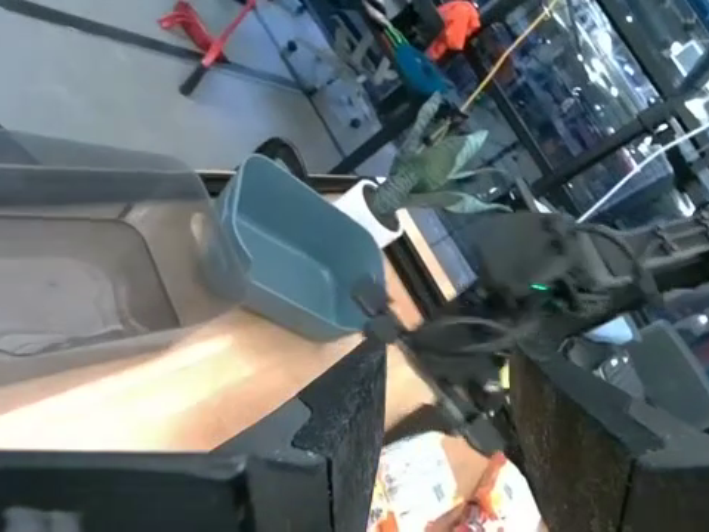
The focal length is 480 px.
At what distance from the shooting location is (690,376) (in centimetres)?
172.6

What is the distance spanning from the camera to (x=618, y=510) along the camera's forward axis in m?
0.058

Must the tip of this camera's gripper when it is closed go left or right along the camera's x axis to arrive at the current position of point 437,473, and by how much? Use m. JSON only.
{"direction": "right", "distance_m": 0.071}

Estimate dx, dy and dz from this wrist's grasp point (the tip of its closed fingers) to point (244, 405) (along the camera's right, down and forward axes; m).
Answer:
(-0.118, 0.105, 0.329)

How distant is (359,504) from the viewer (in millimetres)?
76

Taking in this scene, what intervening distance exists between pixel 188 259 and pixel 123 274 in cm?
5.8

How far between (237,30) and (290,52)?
45.4 centimetres

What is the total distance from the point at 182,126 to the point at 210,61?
1.379ft

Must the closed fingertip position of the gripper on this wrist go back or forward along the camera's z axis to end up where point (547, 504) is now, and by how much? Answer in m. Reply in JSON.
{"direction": "back", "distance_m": 0.027}

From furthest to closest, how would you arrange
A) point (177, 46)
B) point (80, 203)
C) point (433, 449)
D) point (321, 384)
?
point (177, 46) → point (433, 449) → point (80, 203) → point (321, 384)

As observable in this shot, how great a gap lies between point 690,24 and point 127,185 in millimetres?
3363

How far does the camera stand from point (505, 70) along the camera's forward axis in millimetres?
3202

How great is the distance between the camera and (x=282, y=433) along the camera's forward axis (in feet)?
0.210

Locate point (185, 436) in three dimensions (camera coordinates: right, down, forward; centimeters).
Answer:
(-13.0, 13.2, 38.2)

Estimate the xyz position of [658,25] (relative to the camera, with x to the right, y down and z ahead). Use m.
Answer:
(1.817, -1.442, 2.689)

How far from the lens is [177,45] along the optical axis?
2244 mm

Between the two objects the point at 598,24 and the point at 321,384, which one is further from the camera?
the point at 598,24

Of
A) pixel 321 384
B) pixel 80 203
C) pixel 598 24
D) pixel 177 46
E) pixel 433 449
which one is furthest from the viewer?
pixel 598 24

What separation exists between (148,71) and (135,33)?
20.7cm

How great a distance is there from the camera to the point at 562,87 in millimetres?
3054

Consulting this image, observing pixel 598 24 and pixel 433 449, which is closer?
pixel 433 449

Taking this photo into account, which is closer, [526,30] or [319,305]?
[319,305]

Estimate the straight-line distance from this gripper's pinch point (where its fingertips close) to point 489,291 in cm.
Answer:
25.3

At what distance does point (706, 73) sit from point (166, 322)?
11.049 feet

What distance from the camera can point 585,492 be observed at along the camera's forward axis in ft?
0.220

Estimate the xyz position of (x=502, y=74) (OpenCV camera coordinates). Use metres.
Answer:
(1.026, -1.321, 3.219)

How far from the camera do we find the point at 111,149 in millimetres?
368
